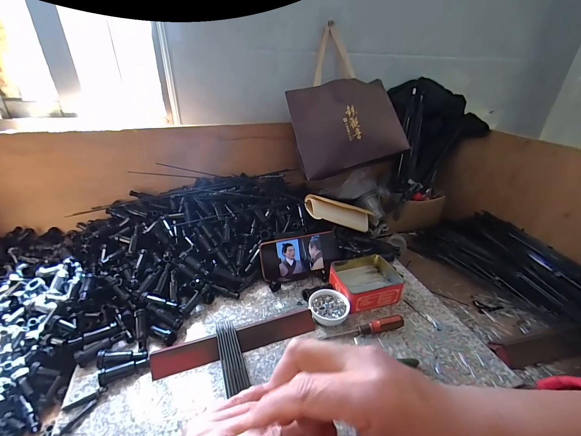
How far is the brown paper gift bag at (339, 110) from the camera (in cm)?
71.2
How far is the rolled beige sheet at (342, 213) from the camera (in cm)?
73.8
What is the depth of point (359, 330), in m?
0.470
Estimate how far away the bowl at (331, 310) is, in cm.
51.3
